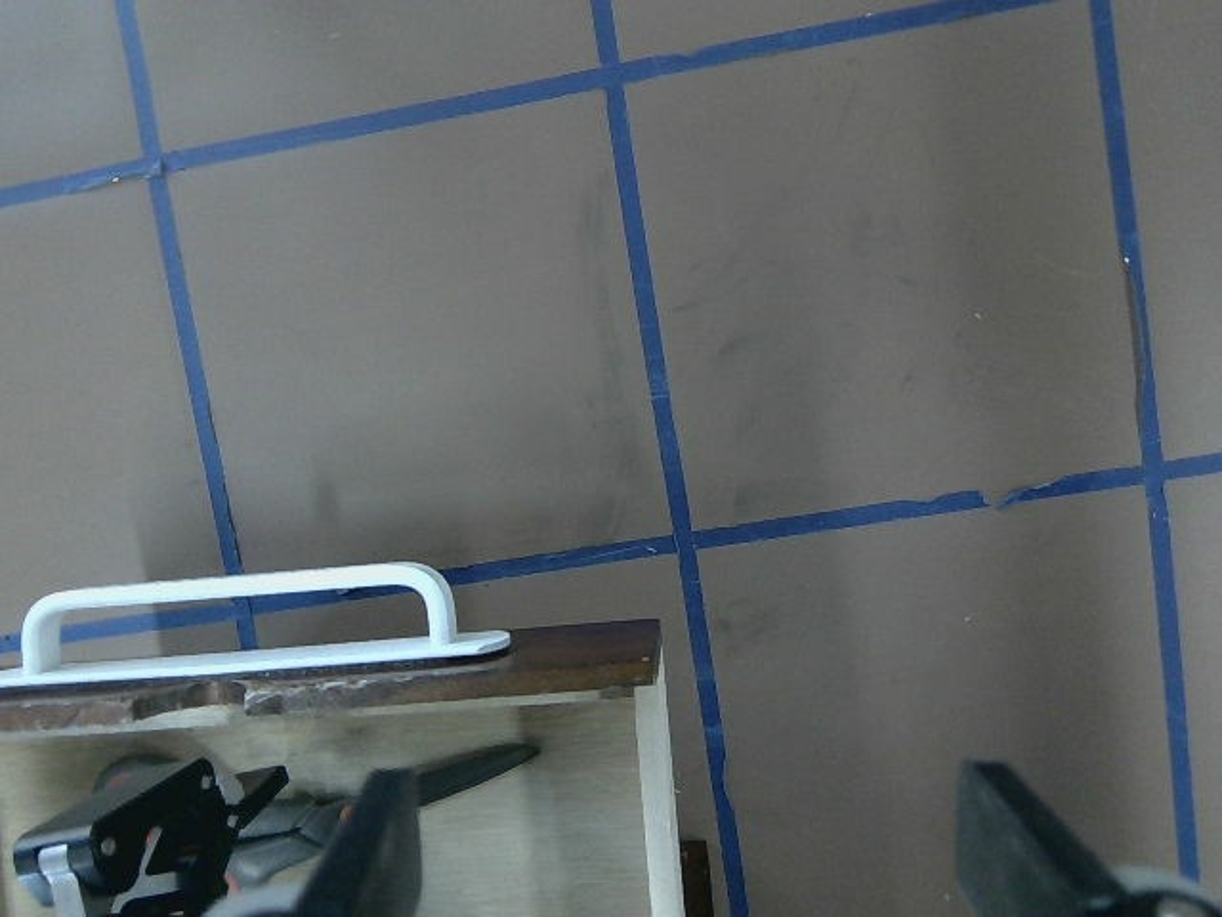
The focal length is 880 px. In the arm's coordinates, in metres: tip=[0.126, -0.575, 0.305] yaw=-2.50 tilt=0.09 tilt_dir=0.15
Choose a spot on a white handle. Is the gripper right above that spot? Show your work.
White handle: pixel (44, 619)
Where the gripper would land: (684, 538)
Offset right in the picture ≈ -0.244 m
Offset up in the picture ≈ -0.009 m
Picture right, in the arm's axes = (cos(yaw), sin(yaw)) = (cos(-2.50), sin(-2.50)) = (-0.801, -0.598)
Picture up, in the arm's axes = (-sin(yaw), cos(yaw)) = (0.598, -0.801)
Move = offset right · picture right + offset up · picture up = -0.244 · (-0.801, -0.598) + (-0.009) · (0.598, -0.801) = (0.190, 0.153) m
Goal = tip + move = (0.126, -0.575) + (0.190, 0.153) = (0.316, -0.422) m
Distance to move = √(0.190² + 0.153²) = 0.244 m
Lined up (within 0.02 m)? 0.244 ≥ 0.02, so no
